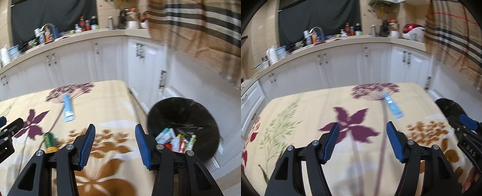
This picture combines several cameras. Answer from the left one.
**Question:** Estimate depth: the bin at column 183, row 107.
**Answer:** Around 14.9 inches

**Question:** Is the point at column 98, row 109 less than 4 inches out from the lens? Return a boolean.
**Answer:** False

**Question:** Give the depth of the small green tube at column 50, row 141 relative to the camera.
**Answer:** Around 5.7 inches

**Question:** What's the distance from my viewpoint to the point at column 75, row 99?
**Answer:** Around 10.9 inches

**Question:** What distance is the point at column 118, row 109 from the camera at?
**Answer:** Around 9.4 inches

